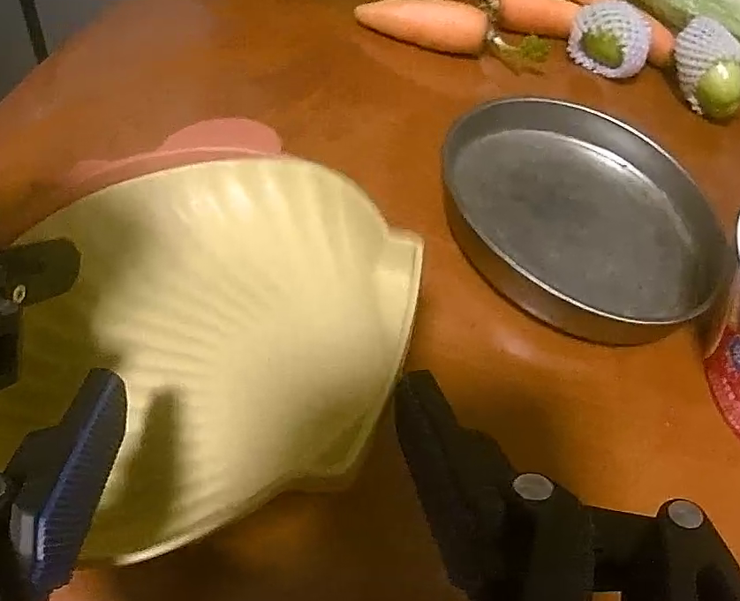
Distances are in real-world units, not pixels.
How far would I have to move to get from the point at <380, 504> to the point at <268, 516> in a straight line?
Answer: Roughly 32 mm.
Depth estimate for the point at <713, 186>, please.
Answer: Roughly 269 mm.
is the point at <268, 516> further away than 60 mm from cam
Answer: Yes.
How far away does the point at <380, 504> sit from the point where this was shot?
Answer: Roughly 153 mm.
